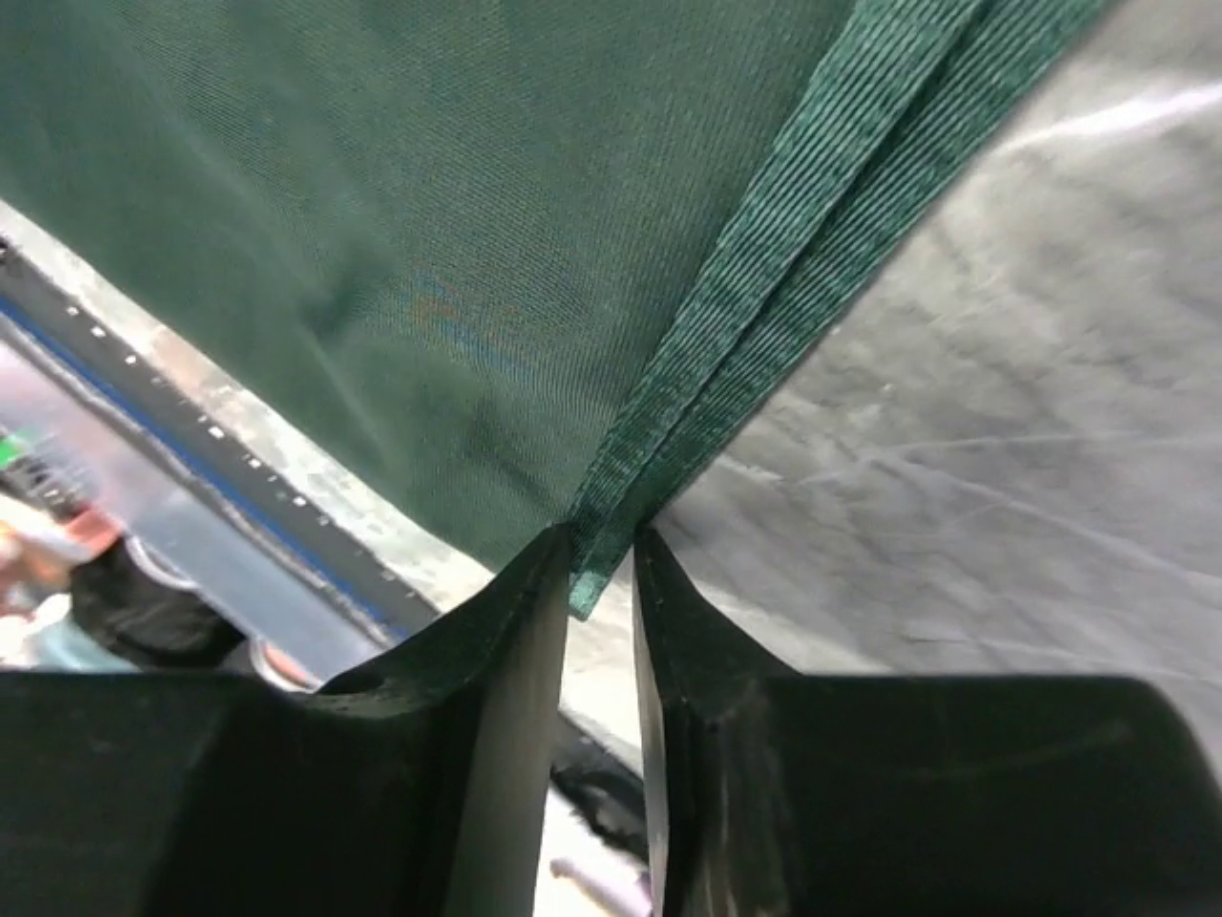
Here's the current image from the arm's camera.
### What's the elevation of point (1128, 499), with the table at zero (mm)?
0 millimeters.

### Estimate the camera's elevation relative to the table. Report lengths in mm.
69 millimeters.

